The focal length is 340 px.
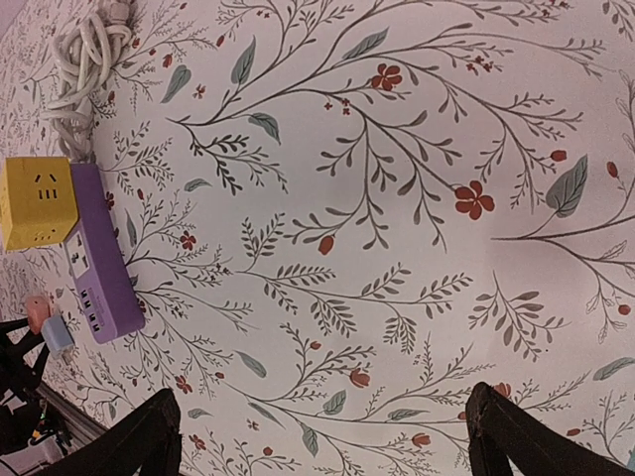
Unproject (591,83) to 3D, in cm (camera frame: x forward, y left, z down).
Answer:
(11.7, -13.4, -7.5)

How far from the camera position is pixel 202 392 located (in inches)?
9.35

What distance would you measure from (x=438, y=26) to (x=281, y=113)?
99 millimetres

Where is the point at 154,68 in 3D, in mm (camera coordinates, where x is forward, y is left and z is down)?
(222, 129, -131)

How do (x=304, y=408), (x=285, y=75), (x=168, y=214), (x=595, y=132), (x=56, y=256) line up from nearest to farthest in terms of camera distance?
1. (x=595, y=132)
2. (x=285, y=75)
3. (x=304, y=408)
4. (x=168, y=214)
5. (x=56, y=256)

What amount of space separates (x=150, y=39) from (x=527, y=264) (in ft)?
1.006

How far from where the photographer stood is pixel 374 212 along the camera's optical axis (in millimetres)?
170

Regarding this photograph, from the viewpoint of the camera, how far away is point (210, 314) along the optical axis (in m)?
0.222

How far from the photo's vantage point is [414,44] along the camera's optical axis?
0.150 m

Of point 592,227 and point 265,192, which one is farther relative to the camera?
point 265,192

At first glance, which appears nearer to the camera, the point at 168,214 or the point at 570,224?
the point at 570,224

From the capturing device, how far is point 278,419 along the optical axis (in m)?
0.211

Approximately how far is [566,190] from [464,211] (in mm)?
53

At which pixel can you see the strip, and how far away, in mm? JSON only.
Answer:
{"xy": [94, 258], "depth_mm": 231}

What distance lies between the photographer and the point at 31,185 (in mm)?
190

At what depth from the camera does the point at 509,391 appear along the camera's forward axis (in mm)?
151

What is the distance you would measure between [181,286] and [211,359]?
0.190 ft

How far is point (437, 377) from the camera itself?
0.166m
